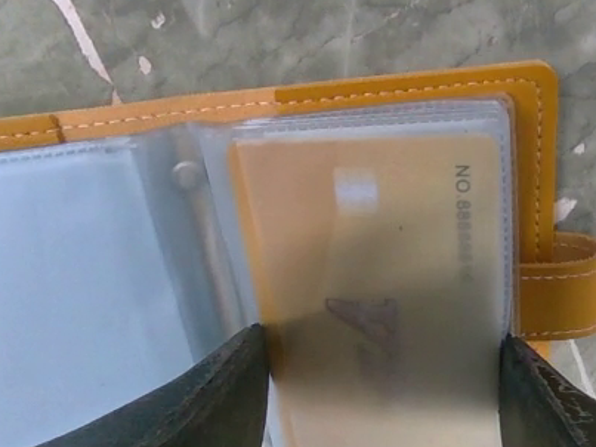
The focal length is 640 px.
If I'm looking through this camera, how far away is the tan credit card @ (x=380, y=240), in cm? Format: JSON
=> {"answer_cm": 12.8}
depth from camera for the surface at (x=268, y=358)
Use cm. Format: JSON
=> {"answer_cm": 14.0}
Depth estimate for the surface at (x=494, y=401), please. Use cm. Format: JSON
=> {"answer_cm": 13.7}
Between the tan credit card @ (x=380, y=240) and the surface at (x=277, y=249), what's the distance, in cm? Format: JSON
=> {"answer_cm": 2.2}
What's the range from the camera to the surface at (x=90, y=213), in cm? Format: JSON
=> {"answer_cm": 14.1}
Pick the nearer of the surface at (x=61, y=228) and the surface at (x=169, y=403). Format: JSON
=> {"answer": "surface at (x=169, y=403)"}
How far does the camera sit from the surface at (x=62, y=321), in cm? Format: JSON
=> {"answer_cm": 15.0}
